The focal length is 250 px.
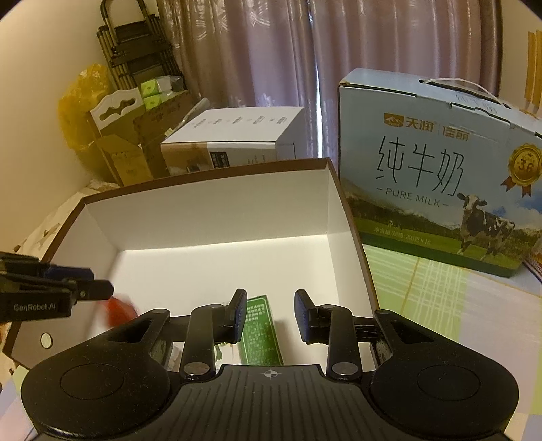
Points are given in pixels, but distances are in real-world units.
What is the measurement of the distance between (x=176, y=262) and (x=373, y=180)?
0.895 ft

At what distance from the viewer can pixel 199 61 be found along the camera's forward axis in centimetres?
127.0

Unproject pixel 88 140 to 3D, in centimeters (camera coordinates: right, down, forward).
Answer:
(-98.4, -50.6, 104.0)

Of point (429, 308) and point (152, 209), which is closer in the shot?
point (429, 308)

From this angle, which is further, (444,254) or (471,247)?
(444,254)

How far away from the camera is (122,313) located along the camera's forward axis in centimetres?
21.1

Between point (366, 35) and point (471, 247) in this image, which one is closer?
point (471, 247)

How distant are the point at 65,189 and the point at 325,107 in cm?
156.5

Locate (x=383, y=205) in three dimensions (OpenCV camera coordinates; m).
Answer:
(0.126, -0.032, 0.264)

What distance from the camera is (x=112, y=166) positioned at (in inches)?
42.60

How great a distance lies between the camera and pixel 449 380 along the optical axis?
4.4 cm

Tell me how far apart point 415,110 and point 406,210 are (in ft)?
0.376

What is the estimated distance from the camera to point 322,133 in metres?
1.226

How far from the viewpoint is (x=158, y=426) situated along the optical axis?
36 mm

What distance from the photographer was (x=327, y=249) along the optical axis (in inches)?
12.52

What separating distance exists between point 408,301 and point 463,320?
75 millimetres

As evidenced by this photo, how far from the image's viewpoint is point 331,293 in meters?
0.274
